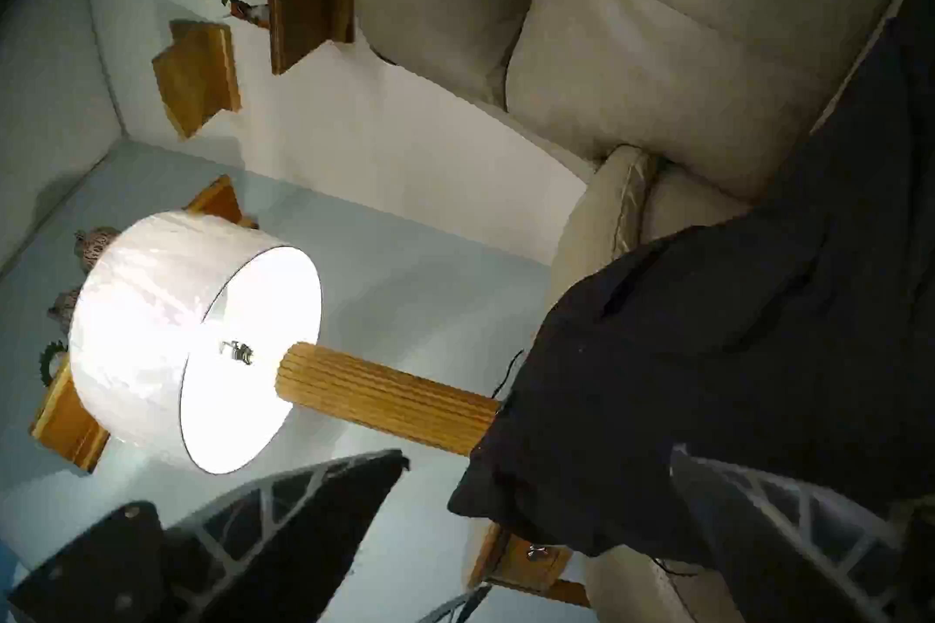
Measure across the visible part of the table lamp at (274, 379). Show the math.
Physical span ≈ 43.0 cm
Endpoints: (232, 471), (320, 284)
Span in the image = sqrt((320 - 232)^2 + (471 - 284)^2) = 207 px
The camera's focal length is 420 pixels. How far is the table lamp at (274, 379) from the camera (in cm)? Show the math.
Distance from the camera = focal length * physical span / span in the image = 420 * 43.0 / 207 = 87.2 cm
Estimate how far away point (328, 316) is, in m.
1.27
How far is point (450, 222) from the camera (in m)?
1.50
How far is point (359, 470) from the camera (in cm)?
9.7
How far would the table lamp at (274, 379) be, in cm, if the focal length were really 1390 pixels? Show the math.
Distance from the camera = focal length * physical span / span in the image = 1390 * 43.0 / 207 = 288.7 cm
